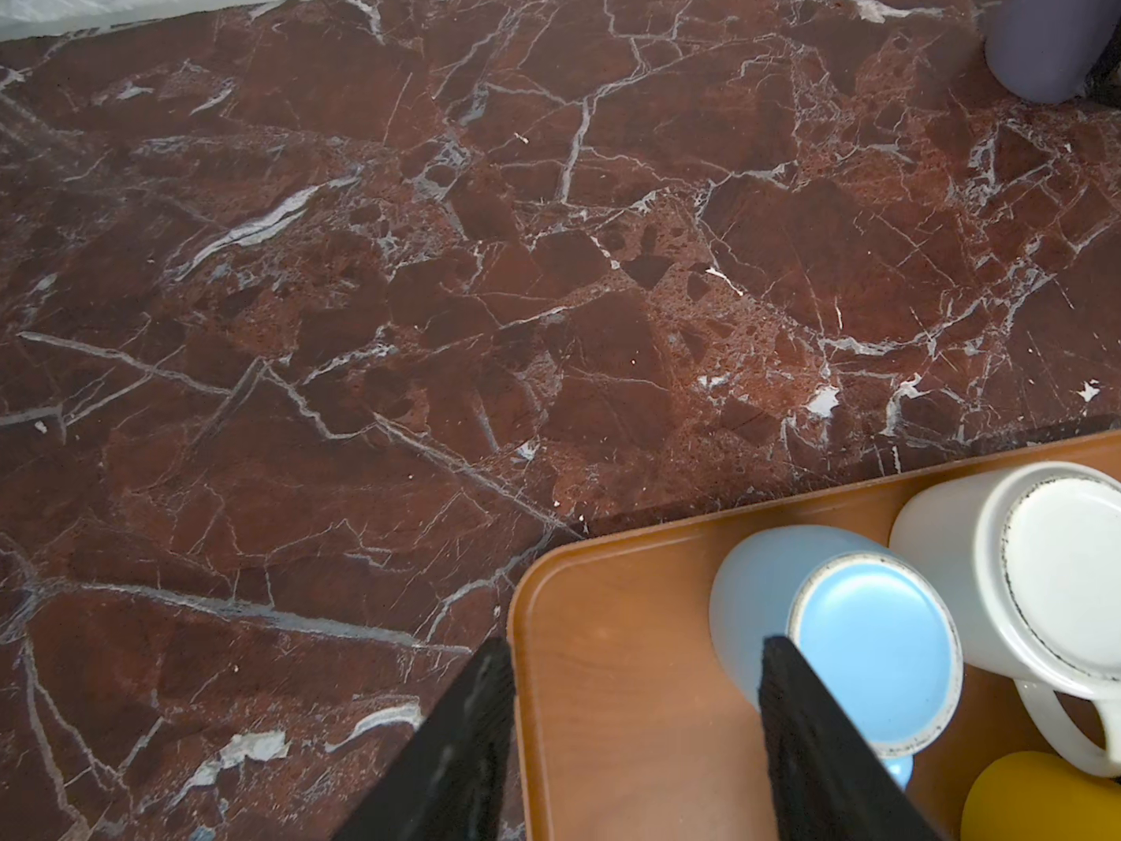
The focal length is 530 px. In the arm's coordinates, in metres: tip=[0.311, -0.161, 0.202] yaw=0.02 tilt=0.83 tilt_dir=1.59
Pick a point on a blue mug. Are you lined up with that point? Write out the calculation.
Blue mug: at (865, 649)
Where the gripper would land if it went straight down: (632, 612)
Gap right in the picture ≈ 0.078 m
Gap up in the picture ≈ -0.007 m
Picture right, in the arm's axes = (cos(yaw), sin(yaw)) = (cos(0.02), sin(0.02)) = (1.000, 0.020)
Picture up, in the arm's axes = (-sin(yaw), cos(yaw)) = (-0.020, 1.000)
Move = gap right · picture right + gap up · picture up = 0.078 · (1.000, 0.020) + (-0.007) · (-0.020, 1.000) = (0.078, -0.005) m
Goal = tip + move = (0.311, -0.161) + (0.078, -0.005) = (0.389, -0.166) m
Length of the move = √(0.078² + (-0.005)²) = 0.078 m
Lined up (within 0.02 m)? 0.078 ≥ 0.02, so no
